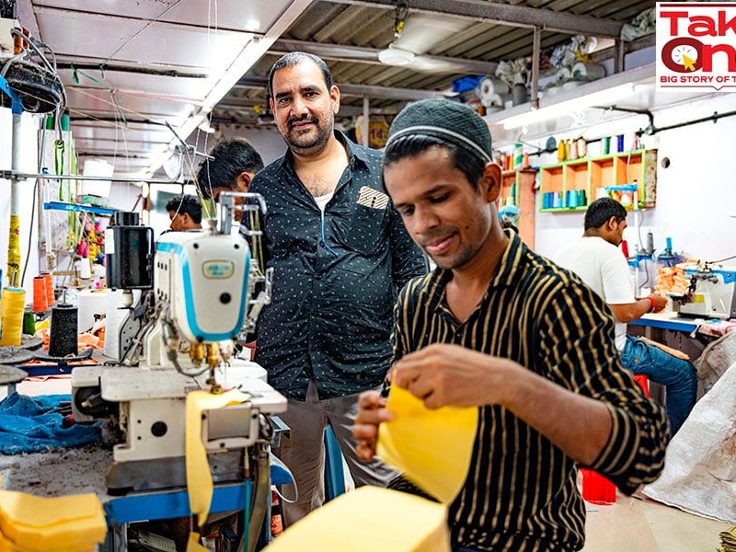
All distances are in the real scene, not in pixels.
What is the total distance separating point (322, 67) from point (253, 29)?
85cm

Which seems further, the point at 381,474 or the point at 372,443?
the point at 381,474

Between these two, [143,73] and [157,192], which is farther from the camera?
[157,192]

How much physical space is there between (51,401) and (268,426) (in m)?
1.01

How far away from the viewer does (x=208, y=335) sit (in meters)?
1.36

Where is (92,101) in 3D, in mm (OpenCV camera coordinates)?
(-1876, -1187, 4401)

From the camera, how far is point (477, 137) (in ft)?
3.93

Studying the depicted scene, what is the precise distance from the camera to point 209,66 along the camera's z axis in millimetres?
3453

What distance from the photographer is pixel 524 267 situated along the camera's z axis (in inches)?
47.4

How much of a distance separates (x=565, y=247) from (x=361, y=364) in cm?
234

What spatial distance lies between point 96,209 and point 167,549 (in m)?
1.48

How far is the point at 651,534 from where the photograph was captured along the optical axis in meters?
3.30

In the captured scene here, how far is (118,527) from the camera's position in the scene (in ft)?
5.88

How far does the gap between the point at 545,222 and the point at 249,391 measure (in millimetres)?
6255

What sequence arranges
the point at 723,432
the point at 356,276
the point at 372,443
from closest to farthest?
the point at 372,443 → the point at 356,276 → the point at 723,432

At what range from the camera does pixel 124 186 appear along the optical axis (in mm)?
9849

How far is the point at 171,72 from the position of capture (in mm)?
3526

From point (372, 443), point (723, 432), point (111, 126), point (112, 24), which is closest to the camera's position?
point (372, 443)

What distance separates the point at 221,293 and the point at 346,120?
8483 millimetres

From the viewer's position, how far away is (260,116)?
8254 mm

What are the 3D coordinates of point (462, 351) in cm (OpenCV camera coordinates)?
(14, 11, 94)

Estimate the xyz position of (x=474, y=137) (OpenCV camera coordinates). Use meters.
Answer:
(0.20, -0.26, 1.19)

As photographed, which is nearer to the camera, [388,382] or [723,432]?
[388,382]
